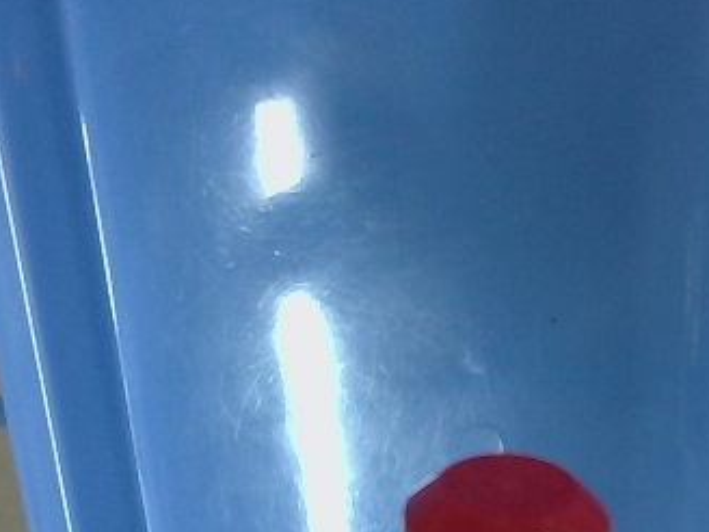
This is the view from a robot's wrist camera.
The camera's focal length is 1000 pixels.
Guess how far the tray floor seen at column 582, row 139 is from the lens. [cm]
25.6 centimetres
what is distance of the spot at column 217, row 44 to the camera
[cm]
25.5 centimetres
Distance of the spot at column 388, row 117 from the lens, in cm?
25.8 centimetres
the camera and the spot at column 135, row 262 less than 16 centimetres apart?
no
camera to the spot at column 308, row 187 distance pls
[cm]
26.3 centimetres
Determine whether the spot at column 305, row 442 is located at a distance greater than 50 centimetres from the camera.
no
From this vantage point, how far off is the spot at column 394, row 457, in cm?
28.2 centimetres
